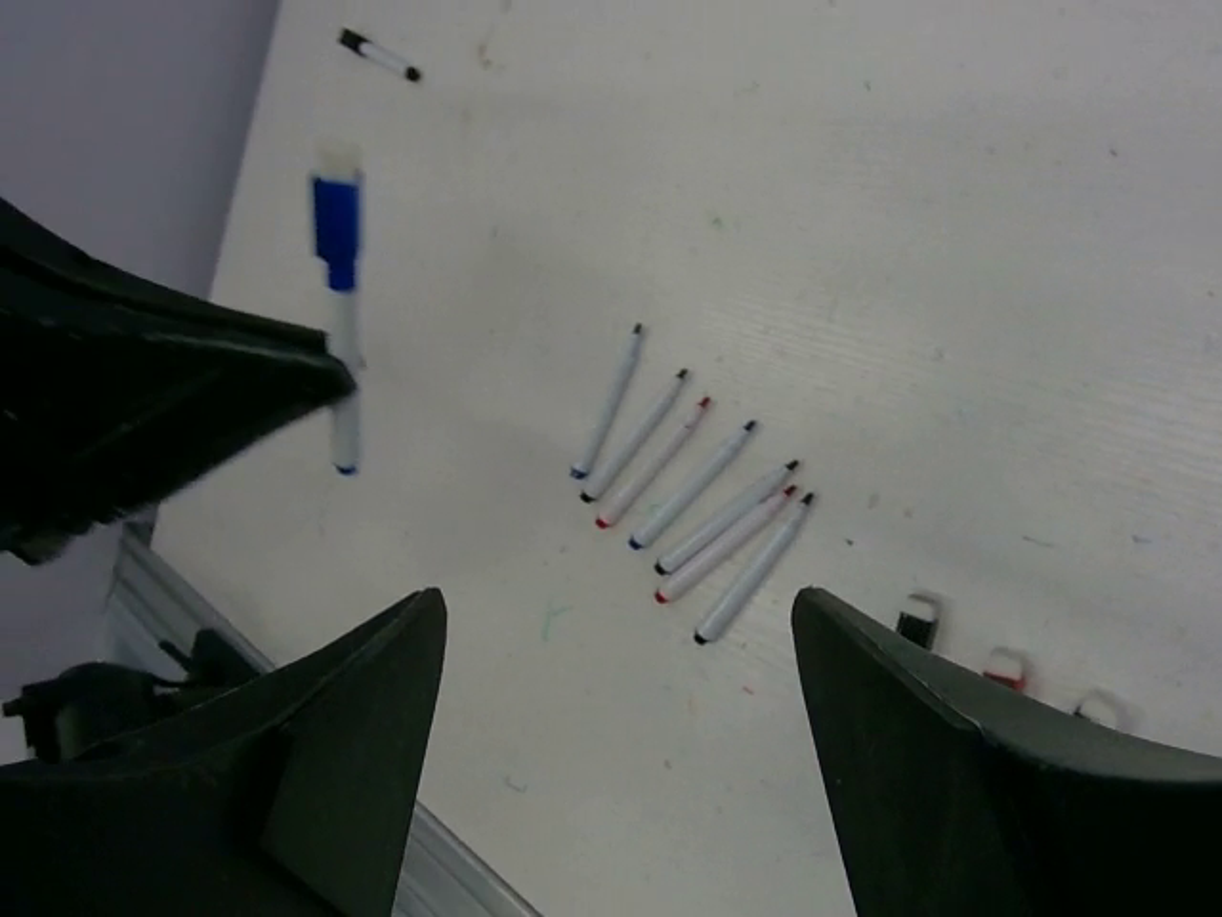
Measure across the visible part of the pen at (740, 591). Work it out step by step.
True size ≈ 8.2 cm
Edges: (700, 642), (812, 502)
Size in pixels = √((812 - 700)² + (642 - 502)²) = 179 px
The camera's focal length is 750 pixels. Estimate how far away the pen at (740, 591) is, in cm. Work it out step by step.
Distance = focal length · true size / size in pixels = 750 · 8.2 / 179 = 34.4 cm
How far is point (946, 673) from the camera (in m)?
0.095
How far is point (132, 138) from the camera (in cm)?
63.6
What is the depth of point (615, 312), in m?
0.402
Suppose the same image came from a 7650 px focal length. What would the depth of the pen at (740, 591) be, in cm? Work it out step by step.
Distance = focal length · true size / size in pixels = 7650 · 8.2 / 179 = 350.4 cm
